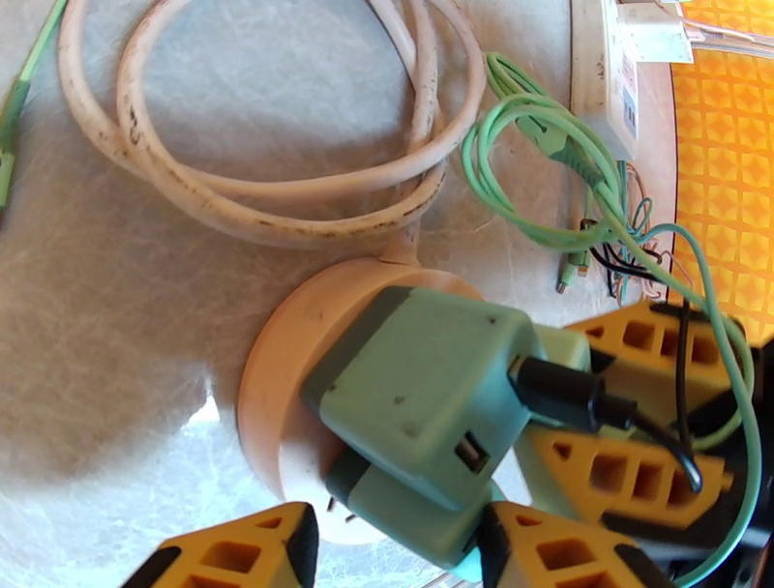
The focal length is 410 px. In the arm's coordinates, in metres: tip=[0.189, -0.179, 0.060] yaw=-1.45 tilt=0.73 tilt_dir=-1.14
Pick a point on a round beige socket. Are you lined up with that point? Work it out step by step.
Round beige socket: pixel (288, 448)
Spot straight below the gripper: (400, 510)
Offset right in the image ≈ -0.014 m
Offset up in the image ≈ 0.010 m
Image right, in the arm's axes = (cos(yaw), sin(yaw)) = (cos(-1.45), sin(-1.45)) = (0.121, -0.993)
Image up, in the arm's axes = (-sin(yaw), cos(yaw)) = (0.993, 0.121)
Move = offset right · image right + offset up · image up = -0.014 · (0.121, -0.993) + 0.010 · (0.993, 0.121) = (0.008, 0.015) m
New position = tip + move = (0.189, -0.179) + (0.008, 0.015) = (0.197, -0.164) m
Length of the move = √(0.008² + 0.015²) = 0.017 m
Lined up (within 0.02 m)? 0.017 < 0.02, so yes
